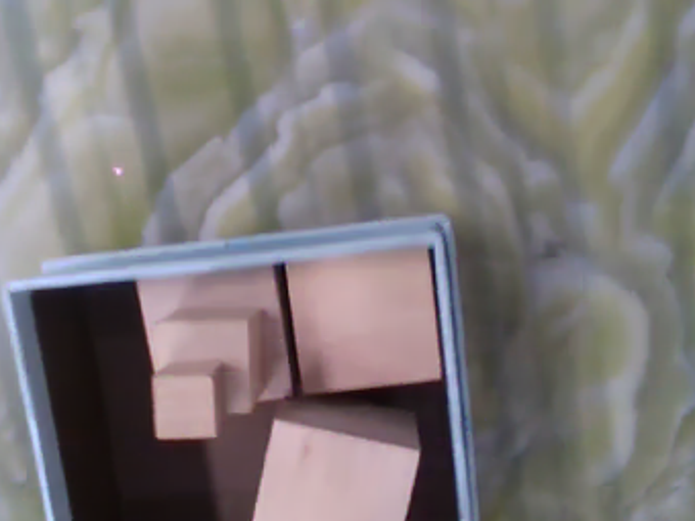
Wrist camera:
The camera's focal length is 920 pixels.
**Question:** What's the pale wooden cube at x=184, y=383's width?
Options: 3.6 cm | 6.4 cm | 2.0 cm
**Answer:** 2.0 cm

